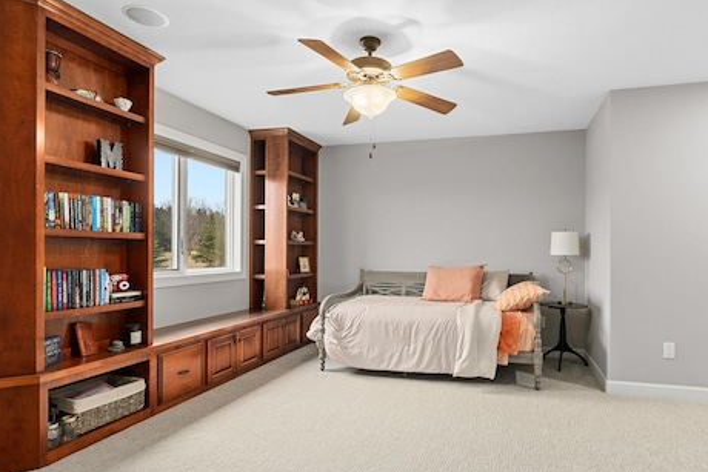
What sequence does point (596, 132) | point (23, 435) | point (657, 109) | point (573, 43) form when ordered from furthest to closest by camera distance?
point (596, 132) → point (657, 109) → point (573, 43) → point (23, 435)

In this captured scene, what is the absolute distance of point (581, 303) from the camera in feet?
15.9

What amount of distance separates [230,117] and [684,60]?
4.03 meters

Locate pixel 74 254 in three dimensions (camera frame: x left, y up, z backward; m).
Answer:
(1.80, -0.13, -3.10)

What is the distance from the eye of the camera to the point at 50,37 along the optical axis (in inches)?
118

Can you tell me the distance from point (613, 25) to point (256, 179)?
13.0 feet

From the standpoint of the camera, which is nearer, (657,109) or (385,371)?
(657,109)

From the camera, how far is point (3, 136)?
2.56 meters

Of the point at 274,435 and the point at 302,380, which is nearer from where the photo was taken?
the point at 274,435

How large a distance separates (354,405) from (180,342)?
142 centimetres

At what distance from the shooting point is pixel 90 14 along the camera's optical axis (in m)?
2.87

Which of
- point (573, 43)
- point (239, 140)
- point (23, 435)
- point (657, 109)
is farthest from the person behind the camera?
point (239, 140)

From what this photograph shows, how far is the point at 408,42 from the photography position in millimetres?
2986

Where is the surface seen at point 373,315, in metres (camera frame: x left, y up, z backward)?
(-0.19, -0.77, -4.25)

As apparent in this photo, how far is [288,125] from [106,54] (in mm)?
2147

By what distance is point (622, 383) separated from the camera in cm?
354

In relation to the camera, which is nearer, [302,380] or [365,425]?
[365,425]

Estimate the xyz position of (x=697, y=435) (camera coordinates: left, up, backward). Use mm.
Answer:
(-2213, -1285, -2645)

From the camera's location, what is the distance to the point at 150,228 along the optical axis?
335 cm

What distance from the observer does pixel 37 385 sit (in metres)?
2.48

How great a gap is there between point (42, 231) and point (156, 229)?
1.66 m

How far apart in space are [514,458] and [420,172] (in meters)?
3.95

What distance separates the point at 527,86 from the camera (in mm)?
3753
